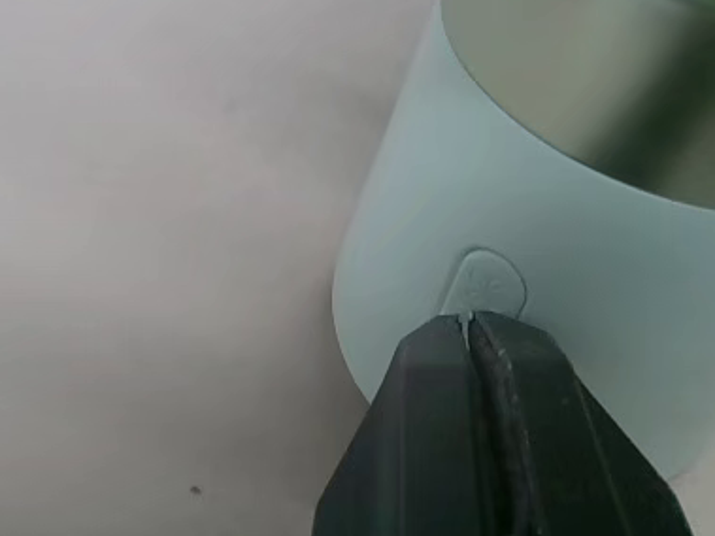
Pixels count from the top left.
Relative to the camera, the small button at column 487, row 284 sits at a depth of 9.7 centimeters.
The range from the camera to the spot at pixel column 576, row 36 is 7.9 centimeters.
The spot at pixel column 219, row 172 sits 16.1 centimeters from the camera.
